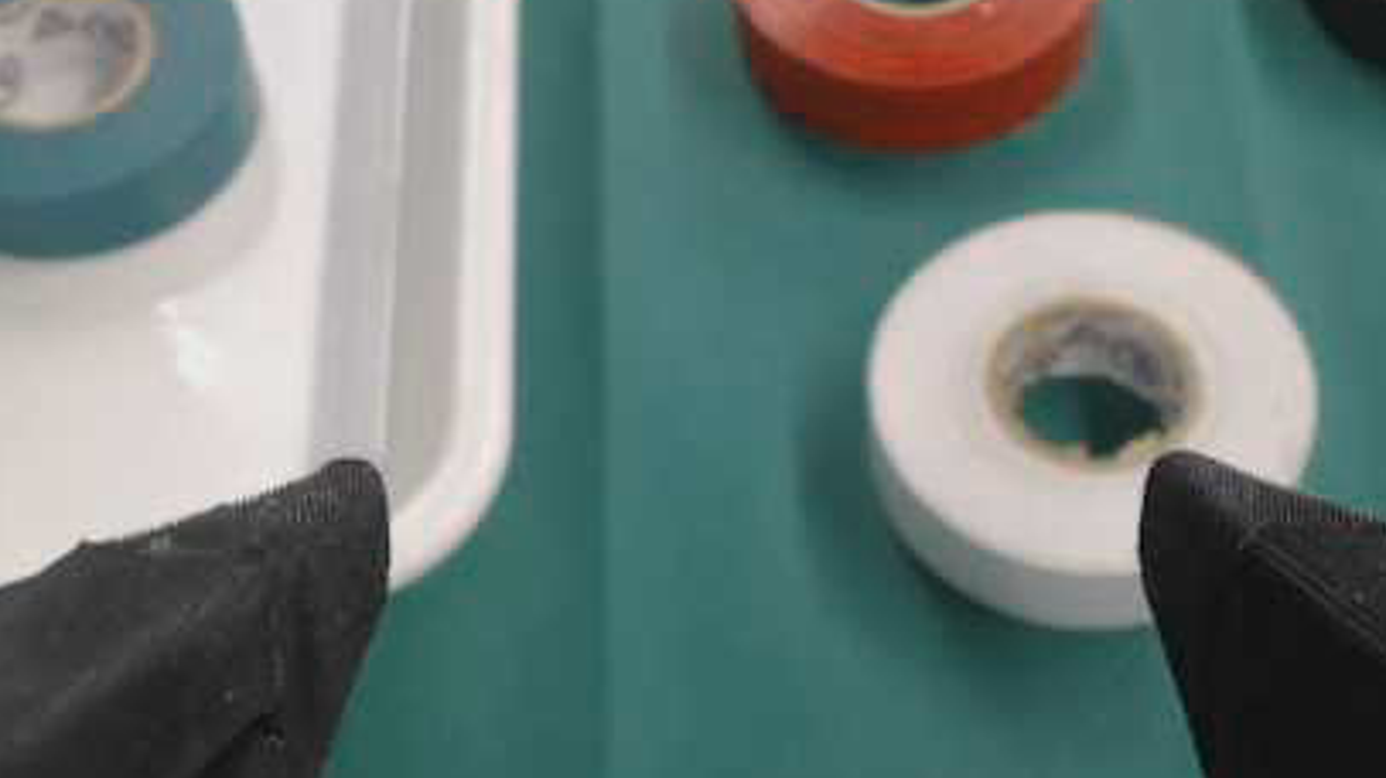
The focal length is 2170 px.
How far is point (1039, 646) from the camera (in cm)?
36.5
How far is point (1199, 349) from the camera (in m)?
0.373
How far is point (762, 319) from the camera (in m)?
0.405
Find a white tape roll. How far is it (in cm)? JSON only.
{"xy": [1019, 516], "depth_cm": 35.6}
